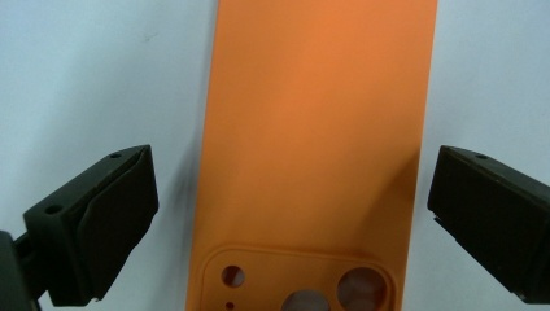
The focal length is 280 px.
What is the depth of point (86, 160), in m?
0.107
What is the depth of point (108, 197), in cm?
6.5
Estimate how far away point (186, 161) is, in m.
0.108
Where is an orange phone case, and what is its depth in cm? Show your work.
Location: (318, 90)
Edges: (204, 143), (417, 166)
Apparent size = sqrt((417 - 204)^2 + (166 - 143)^2) = 214 px
Real size: about 6.9 cm
Depth = focal length * real size / apparent size = 280 * 6.9 / 214 = 9.0 cm
